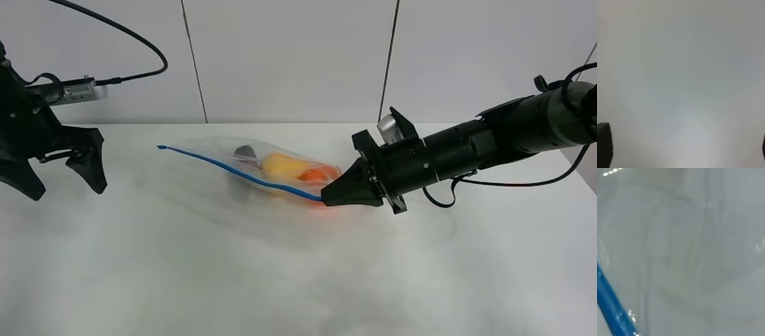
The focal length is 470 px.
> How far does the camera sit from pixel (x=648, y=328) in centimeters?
39.3 cm
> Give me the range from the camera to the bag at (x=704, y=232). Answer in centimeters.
34.3 cm
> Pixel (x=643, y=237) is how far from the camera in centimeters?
40.3 cm
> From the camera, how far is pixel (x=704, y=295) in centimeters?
34.4 cm
